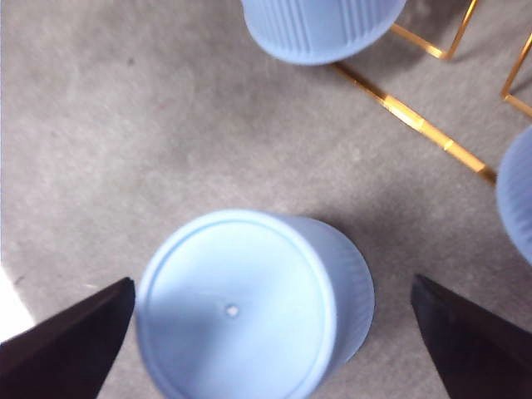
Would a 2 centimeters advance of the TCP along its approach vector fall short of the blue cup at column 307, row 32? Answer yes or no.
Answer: yes
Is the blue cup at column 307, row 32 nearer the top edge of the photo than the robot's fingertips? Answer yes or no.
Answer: yes
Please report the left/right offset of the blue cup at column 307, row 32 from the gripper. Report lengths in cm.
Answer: right: 1.3
